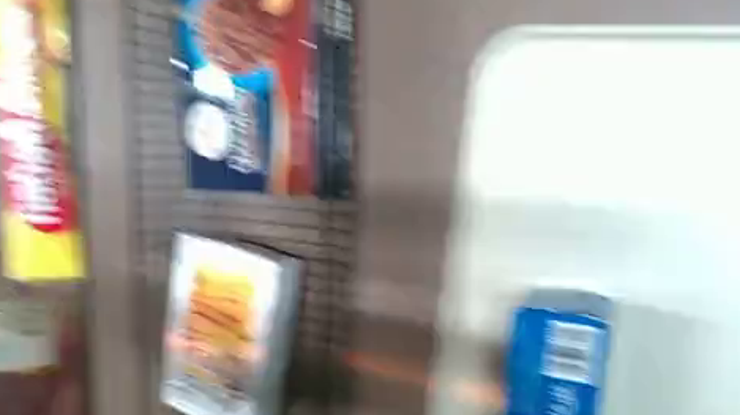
Along the viewing direction, how far away is the white barcode label at pixel (570, 343)? Tell me briefly.

Close to 34.9 cm.

Tell me the width of the white barcode label at pixel (570, 343) in the real world. Tell me briefly.

About 2.7 cm, judging by the image.

